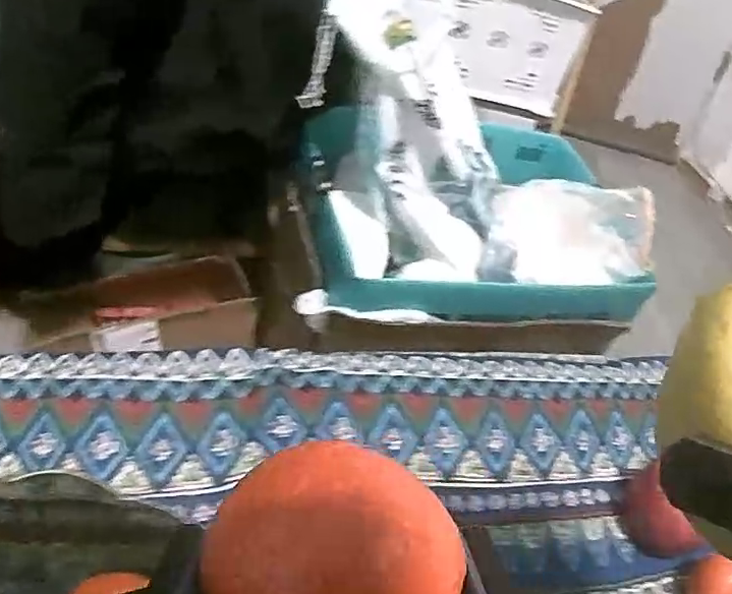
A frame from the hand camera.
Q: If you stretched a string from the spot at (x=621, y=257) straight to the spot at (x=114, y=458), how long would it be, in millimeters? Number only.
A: 512
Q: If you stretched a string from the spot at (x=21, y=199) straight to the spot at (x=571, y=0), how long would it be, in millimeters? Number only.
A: 632
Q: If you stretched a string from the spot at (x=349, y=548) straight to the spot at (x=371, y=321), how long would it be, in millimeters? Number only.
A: 431
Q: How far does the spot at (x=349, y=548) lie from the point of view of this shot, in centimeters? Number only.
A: 9.0
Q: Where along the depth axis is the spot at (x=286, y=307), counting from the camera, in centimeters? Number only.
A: 63.5
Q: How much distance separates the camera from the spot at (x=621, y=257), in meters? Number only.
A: 0.606
